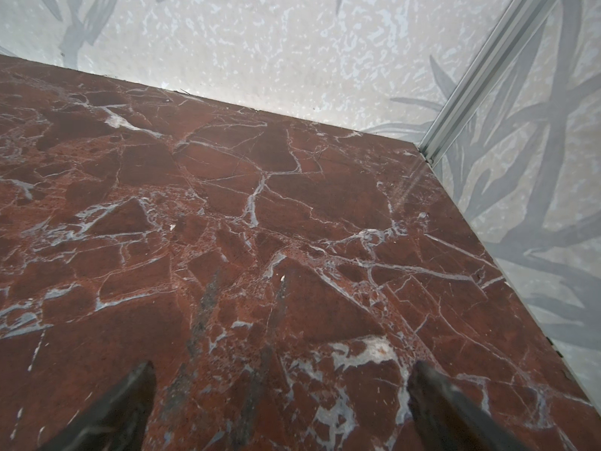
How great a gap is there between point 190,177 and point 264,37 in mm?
242

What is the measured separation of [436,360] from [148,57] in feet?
1.596

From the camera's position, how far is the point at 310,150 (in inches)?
13.86

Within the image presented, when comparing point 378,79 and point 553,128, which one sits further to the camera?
point 378,79

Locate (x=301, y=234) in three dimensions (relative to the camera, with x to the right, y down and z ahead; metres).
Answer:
(0.000, 0.008, 0.245)

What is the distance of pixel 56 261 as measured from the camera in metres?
0.163

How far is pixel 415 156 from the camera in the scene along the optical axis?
42.4 centimetres

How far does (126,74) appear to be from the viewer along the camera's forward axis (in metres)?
0.364

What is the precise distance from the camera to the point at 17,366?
123 millimetres

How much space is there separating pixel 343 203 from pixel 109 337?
0.791ft

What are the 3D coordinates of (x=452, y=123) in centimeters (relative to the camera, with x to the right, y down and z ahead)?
(25.3, -15.9, 45.0)

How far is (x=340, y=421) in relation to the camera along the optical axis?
0.156m

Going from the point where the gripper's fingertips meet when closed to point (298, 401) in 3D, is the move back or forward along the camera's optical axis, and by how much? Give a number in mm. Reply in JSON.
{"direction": "forward", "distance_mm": 62}

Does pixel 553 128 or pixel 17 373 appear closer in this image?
pixel 17 373

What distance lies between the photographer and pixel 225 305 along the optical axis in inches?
7.06

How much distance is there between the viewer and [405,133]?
49.0 cm

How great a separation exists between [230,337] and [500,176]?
1.390 feet

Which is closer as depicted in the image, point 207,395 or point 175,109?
point 207,395

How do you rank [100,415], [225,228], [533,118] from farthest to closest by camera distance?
[533,118]
[225,228]
[100,415]

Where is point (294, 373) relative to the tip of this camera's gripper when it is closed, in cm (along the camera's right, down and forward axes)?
(0.5, 3.9, 7.1)

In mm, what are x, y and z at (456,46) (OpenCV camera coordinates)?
(232, -251, 405)

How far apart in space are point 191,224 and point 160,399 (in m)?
0.123

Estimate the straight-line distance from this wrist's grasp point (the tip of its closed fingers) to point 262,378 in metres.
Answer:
0.076

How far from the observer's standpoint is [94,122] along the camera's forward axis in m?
0.265

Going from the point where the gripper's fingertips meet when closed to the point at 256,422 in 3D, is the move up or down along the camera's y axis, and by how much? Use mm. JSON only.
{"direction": "down", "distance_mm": 54}

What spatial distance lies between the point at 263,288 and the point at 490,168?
0.397 meters

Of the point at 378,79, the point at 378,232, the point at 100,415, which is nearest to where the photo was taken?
the point at 100,415
